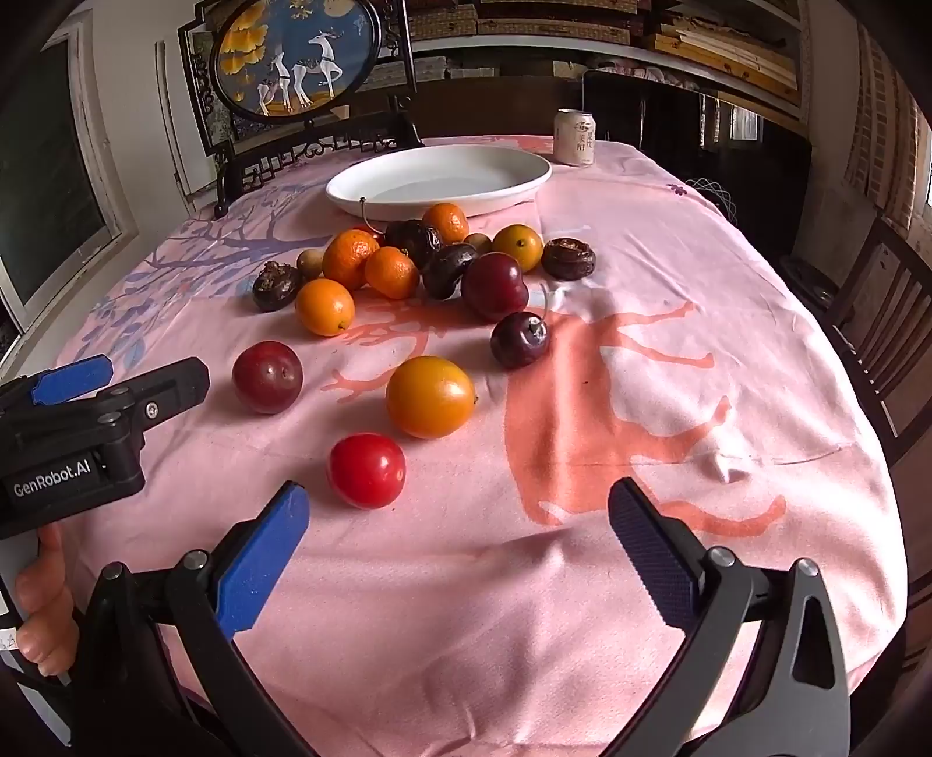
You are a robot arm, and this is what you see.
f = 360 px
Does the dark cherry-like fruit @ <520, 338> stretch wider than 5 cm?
No
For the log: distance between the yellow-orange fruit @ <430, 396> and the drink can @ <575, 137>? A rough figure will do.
Roughly 50 cm in a straight line.
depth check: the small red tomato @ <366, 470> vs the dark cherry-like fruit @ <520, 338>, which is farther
The dark cherry-like fruit, I'd say.
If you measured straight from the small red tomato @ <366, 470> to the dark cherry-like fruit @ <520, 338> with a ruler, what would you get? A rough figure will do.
About 10 cm apart.
